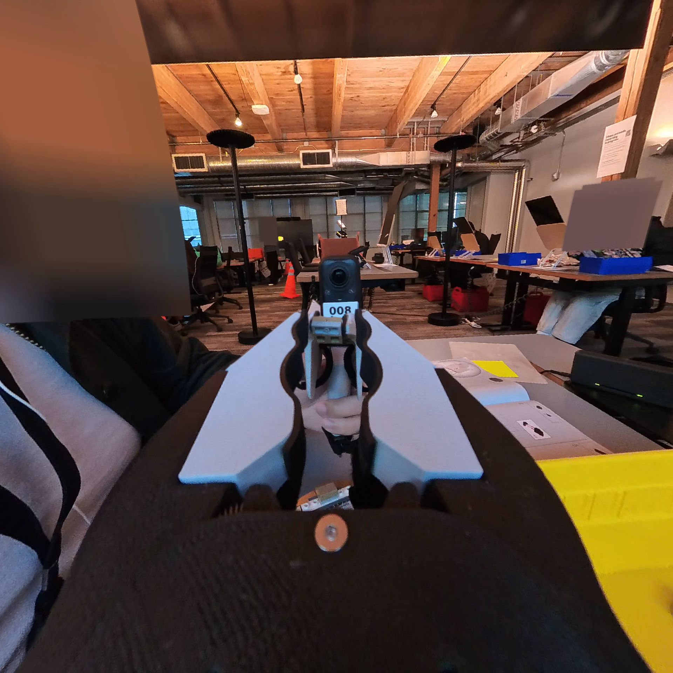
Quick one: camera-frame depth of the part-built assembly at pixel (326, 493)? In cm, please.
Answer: 24.9 cm.
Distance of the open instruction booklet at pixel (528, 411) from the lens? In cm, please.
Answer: 42.9 cm.
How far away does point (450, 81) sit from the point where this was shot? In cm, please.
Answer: 462.3 cm.
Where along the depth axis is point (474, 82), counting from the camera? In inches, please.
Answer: 183.9 in.
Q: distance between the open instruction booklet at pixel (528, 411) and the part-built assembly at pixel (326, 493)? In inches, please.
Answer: 13.8 in.
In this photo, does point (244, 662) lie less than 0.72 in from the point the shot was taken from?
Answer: No.
